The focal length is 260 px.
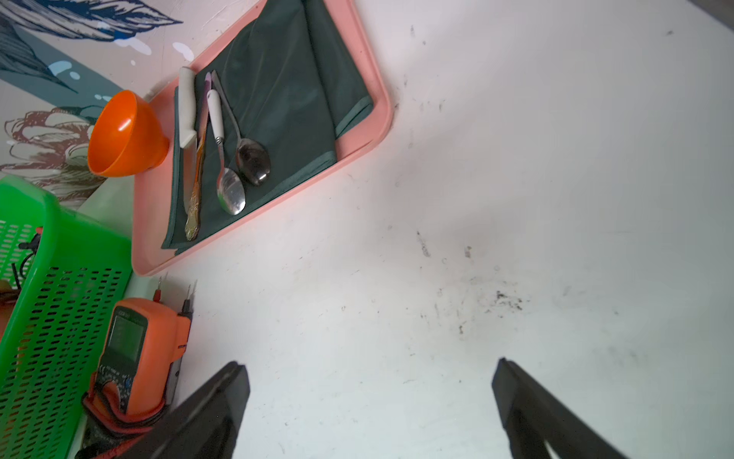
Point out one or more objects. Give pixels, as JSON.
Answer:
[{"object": "basket", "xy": [60, 318]}]

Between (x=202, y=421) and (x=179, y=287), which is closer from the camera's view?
(x=202, y=421)

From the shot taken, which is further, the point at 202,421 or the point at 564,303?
the point at 564,303

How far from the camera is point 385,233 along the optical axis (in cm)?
21.7

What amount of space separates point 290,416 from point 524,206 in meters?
0.24

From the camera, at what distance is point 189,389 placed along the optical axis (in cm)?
27.1

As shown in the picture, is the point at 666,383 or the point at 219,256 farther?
the point at 219,256

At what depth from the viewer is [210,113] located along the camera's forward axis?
1.079ft

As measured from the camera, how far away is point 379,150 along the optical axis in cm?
23.6

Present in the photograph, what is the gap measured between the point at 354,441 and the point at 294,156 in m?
0.24

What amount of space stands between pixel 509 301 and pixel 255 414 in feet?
0.77

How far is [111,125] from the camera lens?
1.189 feet

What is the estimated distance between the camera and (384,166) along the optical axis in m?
0.23

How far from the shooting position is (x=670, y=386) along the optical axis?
136mm

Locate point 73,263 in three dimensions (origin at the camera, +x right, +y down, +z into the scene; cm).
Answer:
(-33.6, 3.9, 29.3)

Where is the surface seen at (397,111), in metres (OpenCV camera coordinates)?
(0.027, -0.099, 0.236)

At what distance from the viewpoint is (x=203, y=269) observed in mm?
300

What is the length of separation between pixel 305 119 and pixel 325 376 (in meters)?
0.23
